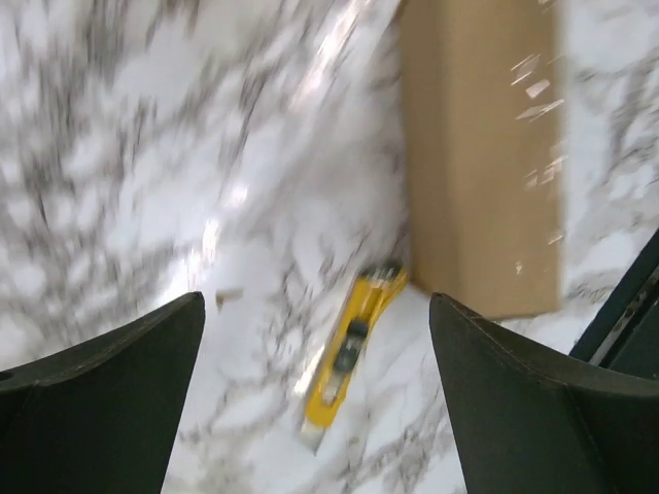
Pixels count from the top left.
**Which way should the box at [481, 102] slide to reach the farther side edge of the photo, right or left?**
left

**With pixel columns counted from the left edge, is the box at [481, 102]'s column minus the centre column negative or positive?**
positive

